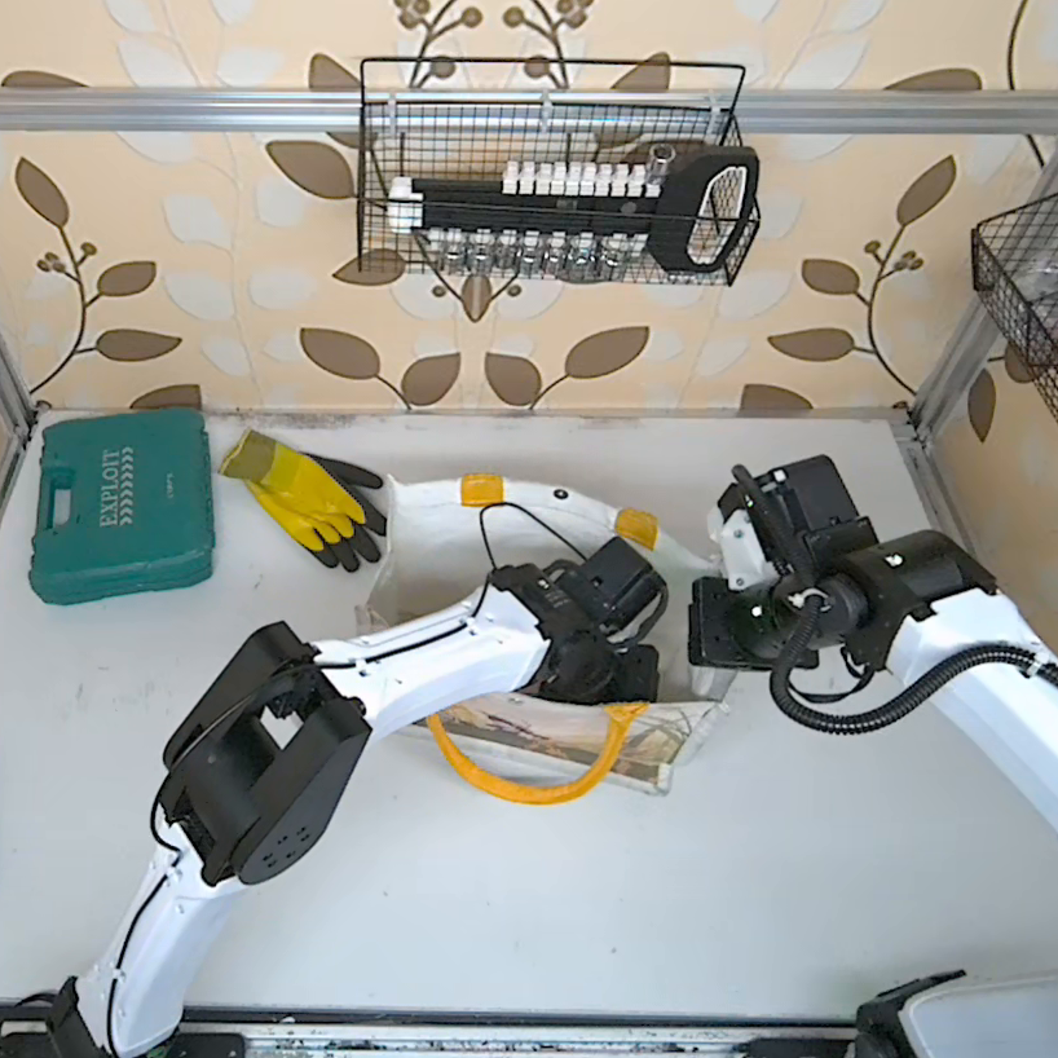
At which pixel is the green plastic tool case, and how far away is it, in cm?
(122, 502), 107.5 cm
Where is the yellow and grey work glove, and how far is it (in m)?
(325, 502), 1.109 m
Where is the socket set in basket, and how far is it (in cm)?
(692, 205), 85.0 cm
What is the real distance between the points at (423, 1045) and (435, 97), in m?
0.852
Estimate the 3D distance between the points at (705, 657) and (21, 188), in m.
0.847
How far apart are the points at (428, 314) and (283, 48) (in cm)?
34.6
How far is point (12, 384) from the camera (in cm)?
121.5
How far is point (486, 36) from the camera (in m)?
0.893
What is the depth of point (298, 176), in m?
1.007
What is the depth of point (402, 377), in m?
1.226
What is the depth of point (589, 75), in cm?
92.1
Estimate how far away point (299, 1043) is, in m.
0.782
